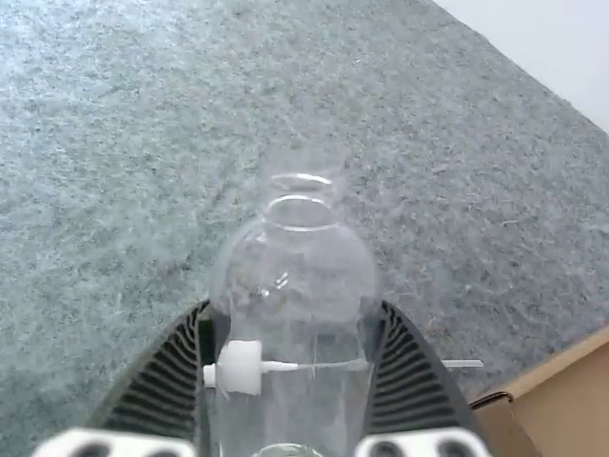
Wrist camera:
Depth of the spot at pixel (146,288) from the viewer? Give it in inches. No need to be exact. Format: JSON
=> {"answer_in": 9}
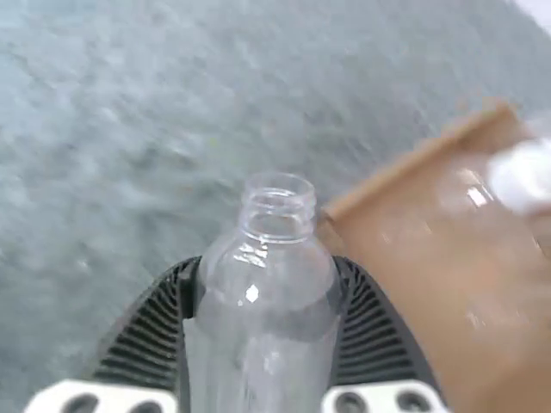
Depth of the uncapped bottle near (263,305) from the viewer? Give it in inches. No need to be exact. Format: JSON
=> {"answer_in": 5}
